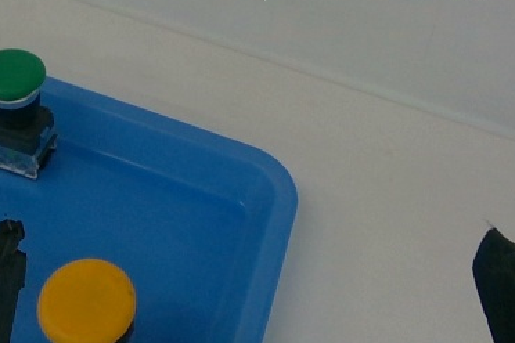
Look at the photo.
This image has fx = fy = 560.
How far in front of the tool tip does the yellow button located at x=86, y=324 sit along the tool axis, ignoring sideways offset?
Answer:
Still 6.7 centimeters.
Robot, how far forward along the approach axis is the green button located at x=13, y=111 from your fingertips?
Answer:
Approximately 18.7 centimeters.
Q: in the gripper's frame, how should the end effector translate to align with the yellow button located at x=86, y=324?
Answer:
Approximately 5.2 centimeters left and 10.0 centimeters down.
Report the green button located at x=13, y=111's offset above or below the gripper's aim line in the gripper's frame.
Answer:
Go 7.4 centimeters down.
